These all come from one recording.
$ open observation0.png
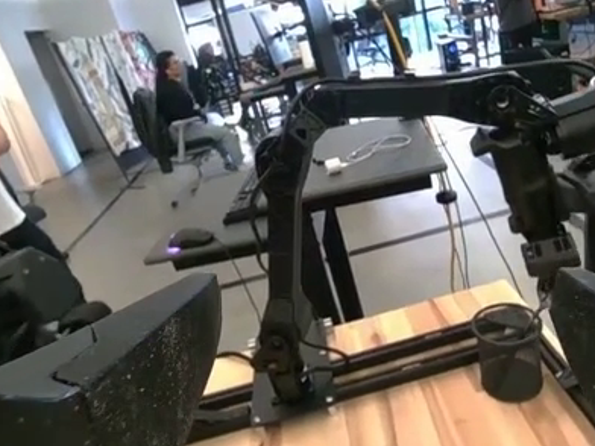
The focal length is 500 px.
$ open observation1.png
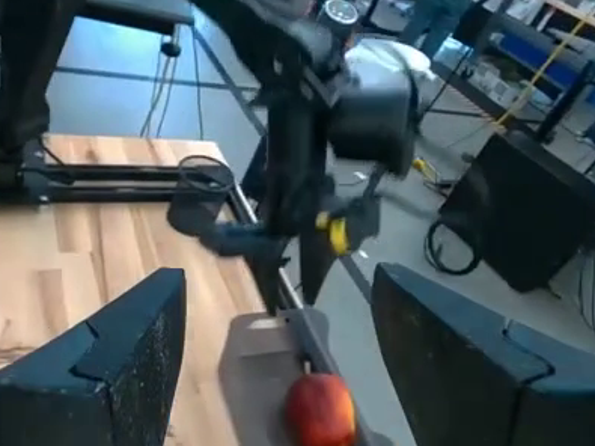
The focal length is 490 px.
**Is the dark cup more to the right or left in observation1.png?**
Left

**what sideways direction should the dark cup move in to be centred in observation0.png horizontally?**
Left

